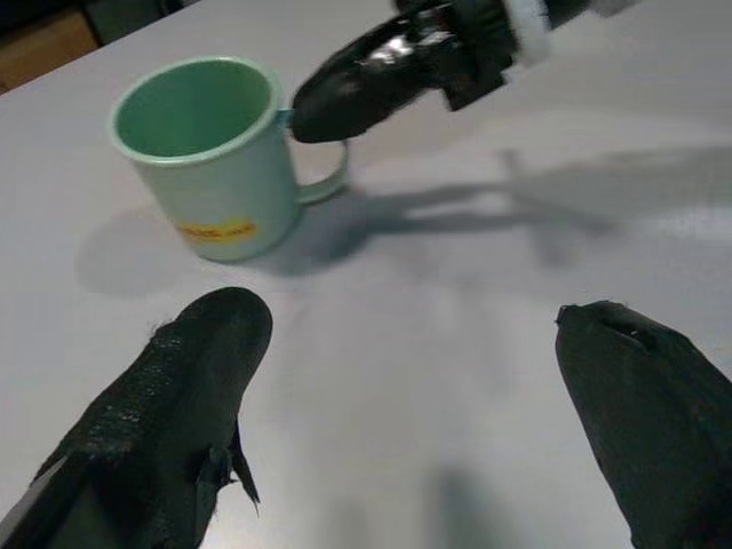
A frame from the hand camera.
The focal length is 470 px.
(1) How far from the mug seen at x=212, y=154 is point x=555, y=263 (inches)?
Solution: 7.2 in
(2) If you stretched a string from point x=152, y=117 straight to point x=585, y=359, how long would it be (inches)?
Solution: 9.9 in
(3) What's nearer the camera in this picture, the mug seen at x=212, y=154 or point x=152, y=117?
Solution: the mug seen at x=212, y=154
(4) Looking at this photo, what's the depth of point x=605, y=318 (inches)?
Solution: 3.4 in
(5) From the camera's viewpoint, is point x=555, y=263 closer in than point x=646, y=475?
Solution: no
(6) Going by depth from the camera, is point x=472, y=477 the nearer one relative to point x=607, y=454?
Solution: no
(7) Tell me the distance between the camera and point x=585, y=359. (Unit: inches)
Solution: 3.5 in
